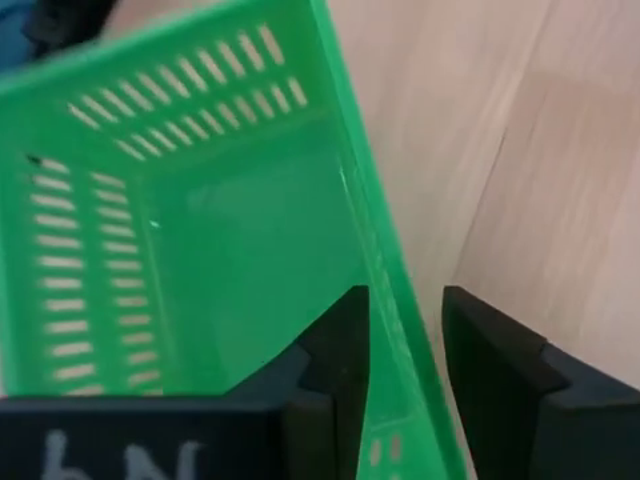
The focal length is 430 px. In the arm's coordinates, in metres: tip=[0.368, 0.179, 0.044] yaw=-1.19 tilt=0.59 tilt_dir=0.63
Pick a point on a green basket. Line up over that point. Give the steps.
Green basket: at (188, 220)
Spot straight below the gripper: (411, 314)
Error right in the image ≈ -0.095 m
Error up in the image ≈ 0.041 m
Image right, in the arm's axes = (cos(yaw), sin(yaw)) = (cos(-1.19), sin(-1.19)) = (0.372, -0.928)
Image up, in the arm's axes = (-sin(yaw), cos(yaw)) = (0.928, 0.372)
Move = error right * image right + error up * image up = -0.095 * (0.372, -0.928) + 0.041 * (0.928, 0.372) = (0.003, 0.103) m
New position = tip + move = (0.368, 0.179) + (0.003, 0.103) = (0.371, 0.282) m
Distance to move = sqrt(0.003^2 + 0.103^2) = 0.103 m
Lined up before the move (within 0.02 m)? 0.103 >= 0.02, so no
